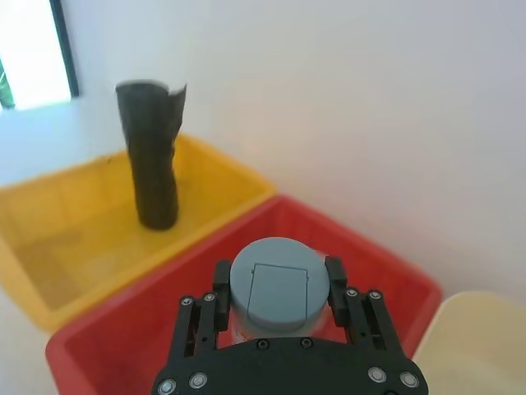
Tell me the distance from the camera to the red bin at (110,351).
Around 9.3 inches.
is the grey-blue lid at (278,275) thinner than 0.72 inches across
No
Estimate the true distance between the grey-blue lid at (278,275) and the yellow bin at (76,243).
My estimate is 11.4 inches.
